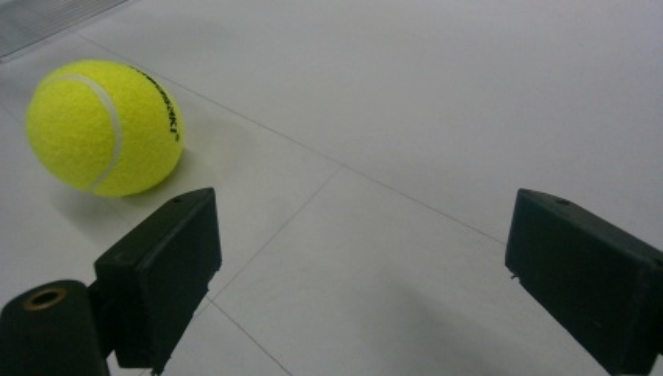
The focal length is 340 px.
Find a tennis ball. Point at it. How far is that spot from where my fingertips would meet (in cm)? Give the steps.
Where the fingertips would meet: at (357, 207), depth ≈ 11.2 cm
Tennis ball: at (103, 129), depth ≈ 14.4 cm
Forward = object depth − fingertip depth = 14.4 − 11.2 = 3.2 cm
Right of the fingertips ≈ -10.5 cm
Down from the fingertips ≈ -3.1 cm
Total distance = √(forward² + right² + down²) = √(3.2² + (-10.5)² + (-3.1)²) = 11.4 cm
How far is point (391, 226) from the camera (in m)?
0.16
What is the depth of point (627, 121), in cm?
18.5
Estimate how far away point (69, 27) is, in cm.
34.3
